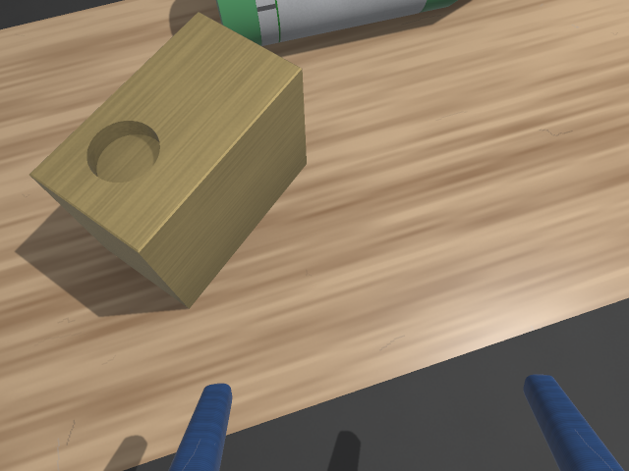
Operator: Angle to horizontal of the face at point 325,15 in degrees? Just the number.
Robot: 90
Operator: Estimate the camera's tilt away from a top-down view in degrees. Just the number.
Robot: 23
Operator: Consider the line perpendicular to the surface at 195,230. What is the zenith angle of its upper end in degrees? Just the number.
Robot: 90
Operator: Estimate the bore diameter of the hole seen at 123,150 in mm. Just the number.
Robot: 22
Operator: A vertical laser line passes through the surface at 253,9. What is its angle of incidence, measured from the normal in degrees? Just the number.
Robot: 68
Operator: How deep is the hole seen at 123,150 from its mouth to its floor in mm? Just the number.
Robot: 7
